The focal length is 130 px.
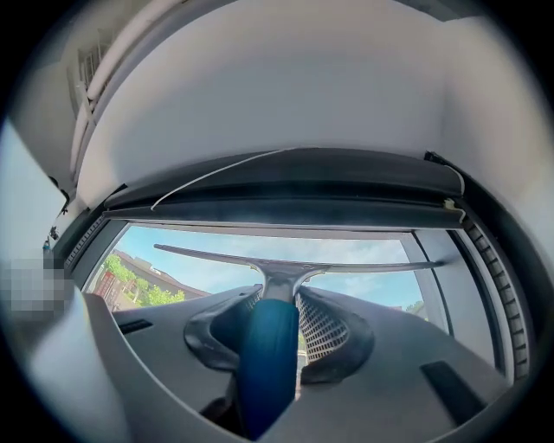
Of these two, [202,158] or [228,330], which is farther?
[202,158]

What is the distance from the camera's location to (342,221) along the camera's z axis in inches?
3.88

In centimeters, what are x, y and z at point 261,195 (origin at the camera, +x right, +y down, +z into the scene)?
(-1.7, -2.4, 11.8)

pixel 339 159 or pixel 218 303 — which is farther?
pixel 339 159

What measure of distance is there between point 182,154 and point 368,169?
0.874 ft

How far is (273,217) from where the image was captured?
0.108 metres

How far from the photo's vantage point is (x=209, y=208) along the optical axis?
0.395 ft

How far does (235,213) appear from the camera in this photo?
4.51 inches

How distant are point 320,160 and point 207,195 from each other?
12.1 cm

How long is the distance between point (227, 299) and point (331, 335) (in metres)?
0.070

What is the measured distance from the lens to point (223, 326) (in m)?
0.062

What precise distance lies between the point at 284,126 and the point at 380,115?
11.9cm

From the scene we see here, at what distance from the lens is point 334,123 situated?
0.418 feet

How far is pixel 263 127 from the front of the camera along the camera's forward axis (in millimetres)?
143

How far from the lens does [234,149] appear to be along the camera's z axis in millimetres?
166

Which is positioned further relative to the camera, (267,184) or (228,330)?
(267,184)

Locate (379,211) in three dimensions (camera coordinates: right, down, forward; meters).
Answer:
(0.083, -0.008, 0.095)

